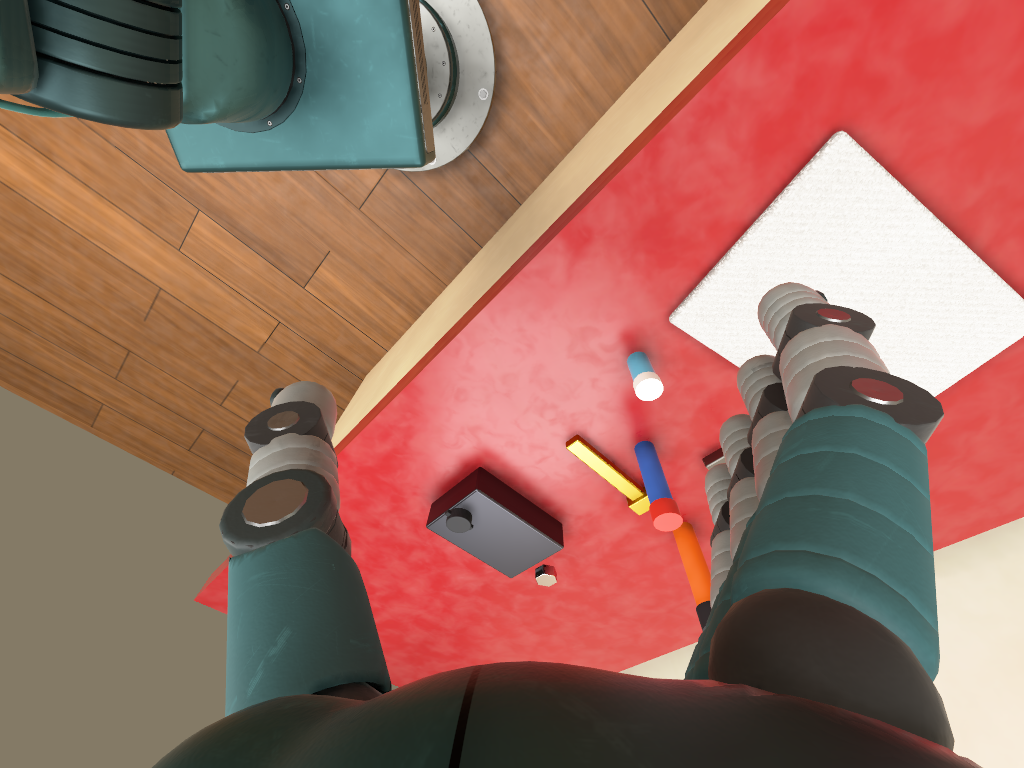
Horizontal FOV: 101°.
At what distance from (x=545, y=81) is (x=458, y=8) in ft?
0.860

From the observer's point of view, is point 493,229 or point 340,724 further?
point 493,229

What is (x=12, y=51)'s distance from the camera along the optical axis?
0.848ft

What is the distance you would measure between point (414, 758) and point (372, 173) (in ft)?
4.795

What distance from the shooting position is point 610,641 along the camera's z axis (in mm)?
888

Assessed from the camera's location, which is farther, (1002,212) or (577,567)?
(577,567)

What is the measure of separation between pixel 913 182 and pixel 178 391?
222.2 cm

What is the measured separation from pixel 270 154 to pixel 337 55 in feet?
0.473

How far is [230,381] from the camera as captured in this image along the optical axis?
171.2cm

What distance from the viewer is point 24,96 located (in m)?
0.296

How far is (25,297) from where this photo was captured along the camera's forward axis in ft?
5.072

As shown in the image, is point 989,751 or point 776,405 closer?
point 776,405

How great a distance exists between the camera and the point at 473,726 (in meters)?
0.031

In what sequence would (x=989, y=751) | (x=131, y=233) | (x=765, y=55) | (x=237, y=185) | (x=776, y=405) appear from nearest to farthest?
(x=776, y=405) → (x=765, y=55) → (x=989, y=751) → (x=237, y=185) → (x=131, y=233)

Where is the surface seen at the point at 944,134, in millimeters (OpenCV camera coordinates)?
(387, -223, 381)

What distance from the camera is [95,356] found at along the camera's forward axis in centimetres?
167.4

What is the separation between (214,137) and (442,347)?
0.376m

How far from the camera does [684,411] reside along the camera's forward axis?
559 millimetres

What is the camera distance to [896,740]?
3.1 centimetres

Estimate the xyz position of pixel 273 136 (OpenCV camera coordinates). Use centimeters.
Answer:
(-28.9, -30.0, 51.6)

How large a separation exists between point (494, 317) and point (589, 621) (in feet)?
2.221

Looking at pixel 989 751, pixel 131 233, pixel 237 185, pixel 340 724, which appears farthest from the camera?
pixel 131 233

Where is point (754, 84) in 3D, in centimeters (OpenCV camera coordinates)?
(20.9, -25.9, 36.7)
